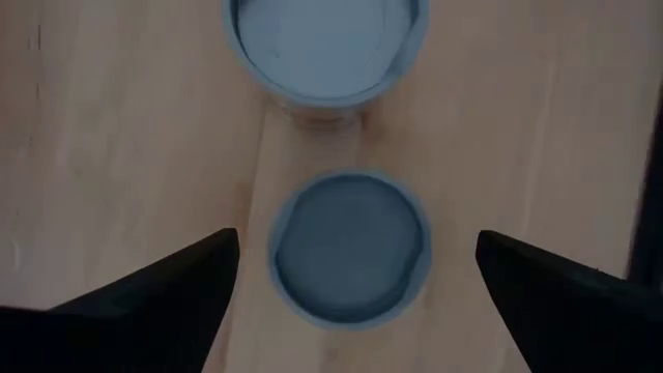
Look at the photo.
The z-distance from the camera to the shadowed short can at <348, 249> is 14.5 centimetres.
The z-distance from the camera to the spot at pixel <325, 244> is 14.4 centimetres.
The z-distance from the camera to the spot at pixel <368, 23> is 11.7 centimetres.
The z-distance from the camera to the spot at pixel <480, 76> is 17.0 centimetres.
